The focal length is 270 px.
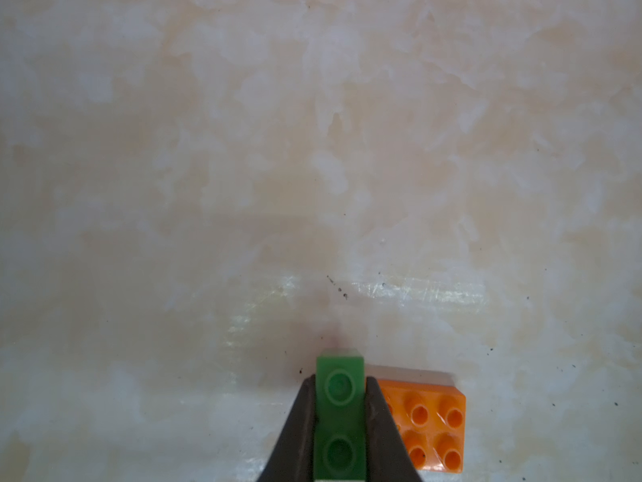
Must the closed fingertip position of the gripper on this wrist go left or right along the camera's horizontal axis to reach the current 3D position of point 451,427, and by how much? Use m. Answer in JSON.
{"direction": "right", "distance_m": 0.052}

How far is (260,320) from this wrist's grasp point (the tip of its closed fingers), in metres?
0.055

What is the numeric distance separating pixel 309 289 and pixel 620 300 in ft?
0.559

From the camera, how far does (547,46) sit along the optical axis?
0.153 m

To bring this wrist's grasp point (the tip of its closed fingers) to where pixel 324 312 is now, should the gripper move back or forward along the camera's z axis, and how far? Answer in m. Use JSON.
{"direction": "forward", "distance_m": 0.040}

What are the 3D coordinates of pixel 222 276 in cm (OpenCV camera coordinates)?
(-4.8, 1.6, 13.7)

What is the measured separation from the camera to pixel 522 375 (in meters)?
0.133

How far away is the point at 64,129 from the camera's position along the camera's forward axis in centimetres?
14.4

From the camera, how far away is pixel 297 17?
0.152 metres

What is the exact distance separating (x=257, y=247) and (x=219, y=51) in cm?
10.3

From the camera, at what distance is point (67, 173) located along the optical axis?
14.2cm

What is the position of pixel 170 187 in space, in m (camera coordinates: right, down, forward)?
(-0.076, -0.025, 0.141)

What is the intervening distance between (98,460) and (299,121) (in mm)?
176

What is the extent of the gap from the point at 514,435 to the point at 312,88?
199mm

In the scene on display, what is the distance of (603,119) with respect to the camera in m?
0.148

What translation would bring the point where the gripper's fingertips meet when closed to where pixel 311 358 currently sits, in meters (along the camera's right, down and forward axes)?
(-0.011, 0.005, 0.038)

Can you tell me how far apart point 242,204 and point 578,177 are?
0.618 ft

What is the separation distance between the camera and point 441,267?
0.455ft

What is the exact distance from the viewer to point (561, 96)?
149 millimetres

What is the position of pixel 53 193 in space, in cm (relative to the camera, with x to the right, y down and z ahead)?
(-13.0, -2.2, 14.1)

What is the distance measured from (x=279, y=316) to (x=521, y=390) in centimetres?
12.8

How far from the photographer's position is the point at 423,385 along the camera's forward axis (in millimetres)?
129
